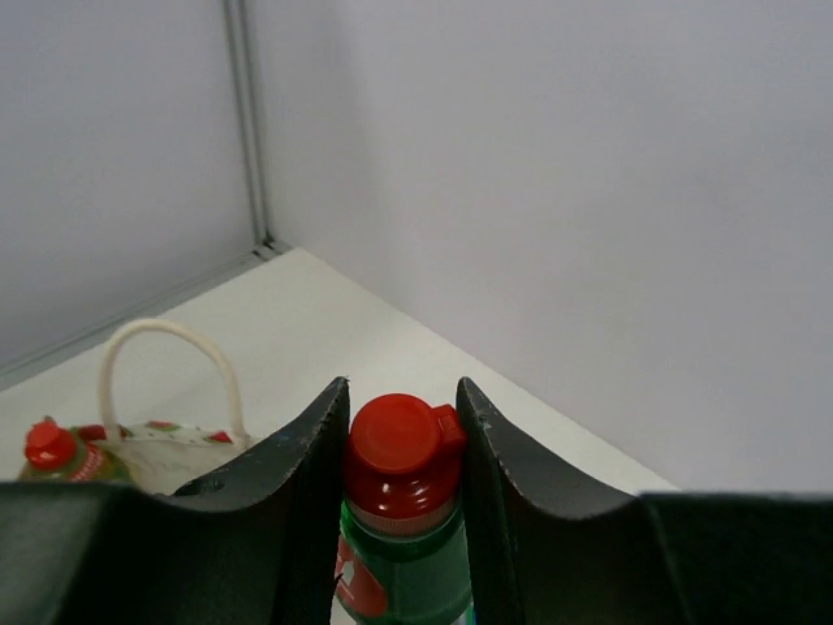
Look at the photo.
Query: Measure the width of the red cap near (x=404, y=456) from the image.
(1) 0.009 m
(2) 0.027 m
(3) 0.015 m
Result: 2
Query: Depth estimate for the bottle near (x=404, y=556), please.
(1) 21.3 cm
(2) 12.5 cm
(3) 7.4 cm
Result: 2
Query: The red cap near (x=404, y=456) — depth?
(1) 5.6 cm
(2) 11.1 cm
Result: 2
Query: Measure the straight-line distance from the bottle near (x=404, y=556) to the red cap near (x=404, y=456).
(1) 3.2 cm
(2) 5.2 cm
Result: 1
